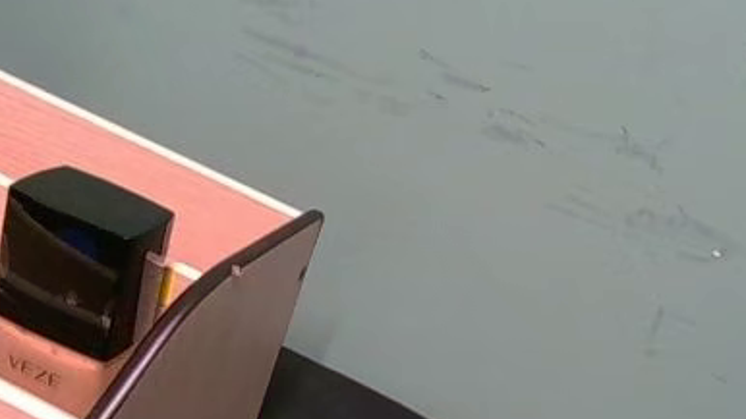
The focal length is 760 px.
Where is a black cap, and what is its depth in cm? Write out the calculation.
Position in the image: (84, 240)
Opposite edges: (64, 345), (96, 176)
Apparent size = sqrt((96 - 64)**2 + (345 - 176)**2) = 172 px
Real size ~ 4.8 cm
Distance = focal length * real size / apparent size = 760 * 4.8 / 172 = 21.2 cm
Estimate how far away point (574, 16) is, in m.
0.359
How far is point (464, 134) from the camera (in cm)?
39.4
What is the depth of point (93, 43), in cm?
44.0
